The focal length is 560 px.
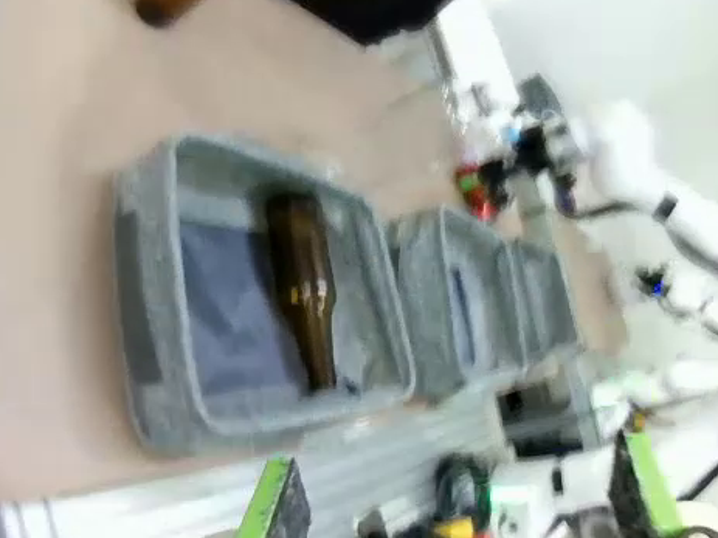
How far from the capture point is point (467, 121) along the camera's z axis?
1.886ft

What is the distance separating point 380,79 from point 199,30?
0.407 meters

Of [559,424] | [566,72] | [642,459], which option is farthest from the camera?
[566,72]

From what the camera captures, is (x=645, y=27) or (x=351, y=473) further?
(x=645, y=27)

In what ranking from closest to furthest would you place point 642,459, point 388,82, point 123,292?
point 642,459 < point 123,292 < point 388,82

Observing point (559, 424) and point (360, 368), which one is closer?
point (360, 368)

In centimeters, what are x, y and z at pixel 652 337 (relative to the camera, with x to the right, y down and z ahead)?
(174.4, 38.0, 301.4)

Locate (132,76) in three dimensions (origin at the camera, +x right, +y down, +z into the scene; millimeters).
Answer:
(-209, -182, 475)

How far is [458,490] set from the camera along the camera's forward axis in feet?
3.037

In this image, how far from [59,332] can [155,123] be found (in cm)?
22.3

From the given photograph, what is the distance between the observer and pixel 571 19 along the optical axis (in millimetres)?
3009

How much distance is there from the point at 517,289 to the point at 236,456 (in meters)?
0.562

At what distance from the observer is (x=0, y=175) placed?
1.118 feet

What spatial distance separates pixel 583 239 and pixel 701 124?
1.418 metres

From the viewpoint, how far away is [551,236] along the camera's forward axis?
72.28 inches

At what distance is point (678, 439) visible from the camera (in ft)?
2.716

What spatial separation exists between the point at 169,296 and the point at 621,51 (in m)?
3.428

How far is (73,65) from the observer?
421mm

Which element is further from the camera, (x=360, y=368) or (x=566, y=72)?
(x=566, y=72)

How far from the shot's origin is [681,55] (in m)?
2.847

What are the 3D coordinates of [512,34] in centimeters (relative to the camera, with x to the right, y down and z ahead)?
(95.2, -147.2, 322.0)

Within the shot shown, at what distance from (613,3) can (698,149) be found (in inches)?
39.25

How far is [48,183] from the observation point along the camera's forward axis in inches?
14.72
